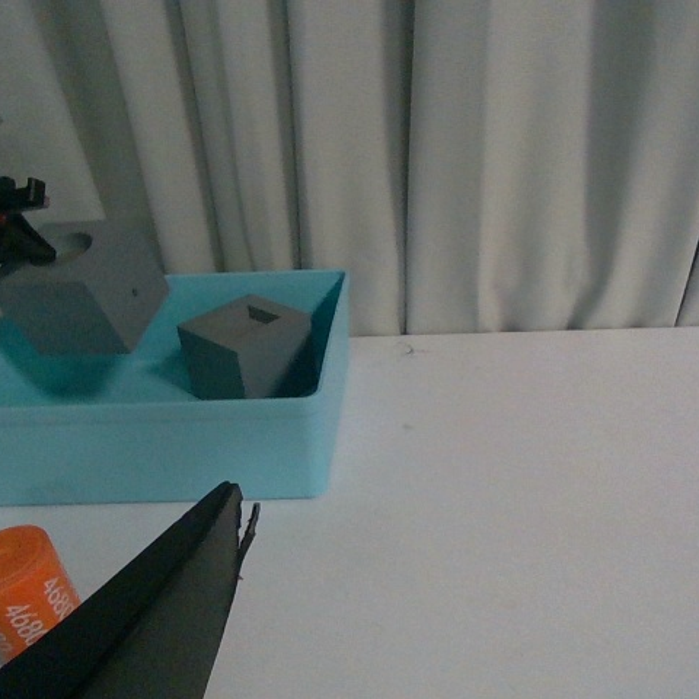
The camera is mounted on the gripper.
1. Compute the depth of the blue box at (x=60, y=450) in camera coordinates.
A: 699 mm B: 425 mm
B: 425 mm
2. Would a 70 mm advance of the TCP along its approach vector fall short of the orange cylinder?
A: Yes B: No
A: Yes
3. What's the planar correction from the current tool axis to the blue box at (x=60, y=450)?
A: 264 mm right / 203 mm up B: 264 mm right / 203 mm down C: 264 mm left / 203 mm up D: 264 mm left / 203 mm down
D: 264 mm left / 203 mm down
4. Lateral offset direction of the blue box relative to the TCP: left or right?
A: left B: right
A: left
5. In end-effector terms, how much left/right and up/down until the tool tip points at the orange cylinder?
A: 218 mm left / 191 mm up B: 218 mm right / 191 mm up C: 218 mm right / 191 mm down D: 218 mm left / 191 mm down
D: 218 mm left / 191 mm down
